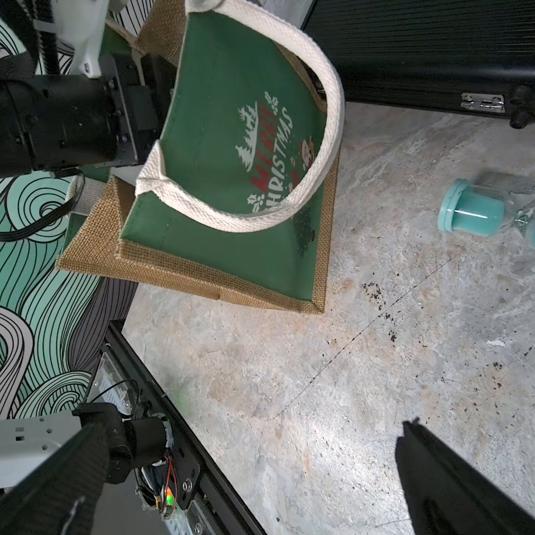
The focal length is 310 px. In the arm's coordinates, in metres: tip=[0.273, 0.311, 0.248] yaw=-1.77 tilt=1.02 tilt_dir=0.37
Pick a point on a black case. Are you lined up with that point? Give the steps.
Black case: pixel (523, 59)
Where the gripper would land if lowered straight down: (428, 405)
Offset right in the image ≈ 0.115 m
Offset up in the image ≈ 0.226 m
Image right, in the arm's axes = (cos(yaw), sin(yaw)) = (cos(-1.77), sin(-1.77)) = (-0.198, -0.980)
Image up, in the arm's axes = (-sin(yaw), cos(yaw)) = (0.980, -0.198)
Move = offset right × image right + offset up × image up = 0.115 × (-0.198, -0.980) + 0.226 × (0.980, -0.198) = (0.199, -0.157) m
Target = tip + move = (0.273, 0.311) + (0.199, -0.157) = (0.472, 0.154) m
Distance to move = √(0.199² + (-0.157)²) = 0.253 m
Lined up (within 0.02 m)? 0.253 ≥ 0.02, so no
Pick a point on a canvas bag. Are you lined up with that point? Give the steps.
Canvas bag: pixel (224, 227)
Where the gripper would land if lowered straight down: (428, 405)
Offset right in the image ≈ -0.060 m
Offset up in the image ≈ 0.107 m
Image right, in the arm's axes = (cos(yaw), sin(yaw)) = (cos(-1.77), sin(-1.77)) = (-0.198, -0.980)
Image up, in the arm's axes = (-sin(yaw), cos(yaw)) = (0.980, -0.198)
Move = offset right × image right + offset up × image up = -0.060 × (-0.198, -0.980) + 0.107 × (0.980, -0.198) = (0.117, 0.038) m
Target = tip + move = (0.273, 0.311) + (0.117, 0.038) = (0.390, 0.349) m
Distance to move = √(0.117² + 0.038²) = 0.123 m
Lined up (within 0.02 m)? 0.123 ≥ 0.02, so no
